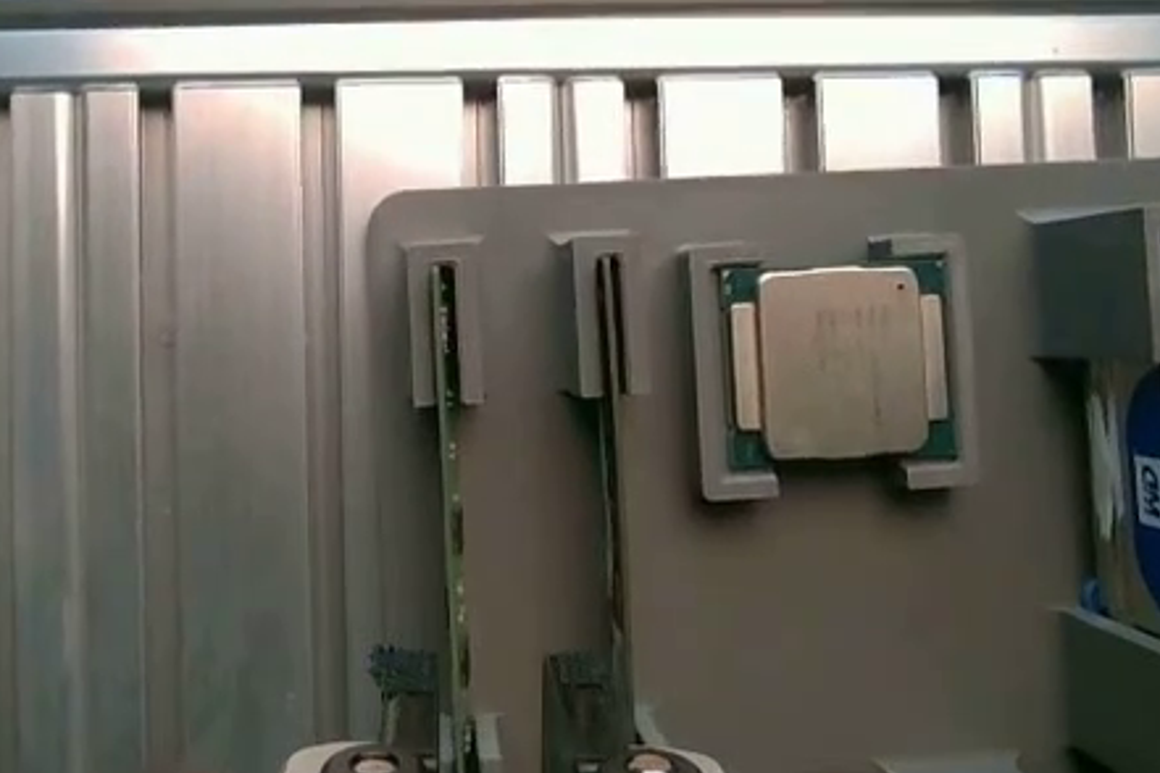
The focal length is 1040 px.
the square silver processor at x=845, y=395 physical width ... 3.8 cm
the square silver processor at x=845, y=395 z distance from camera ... 23.4 cm
